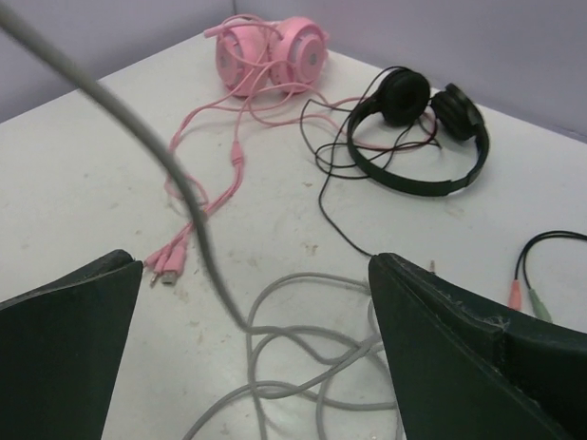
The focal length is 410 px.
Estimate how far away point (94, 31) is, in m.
0.700
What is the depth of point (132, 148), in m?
0.561
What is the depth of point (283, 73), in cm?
56.9
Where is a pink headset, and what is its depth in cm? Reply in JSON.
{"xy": [276, 46], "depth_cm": 55.5}
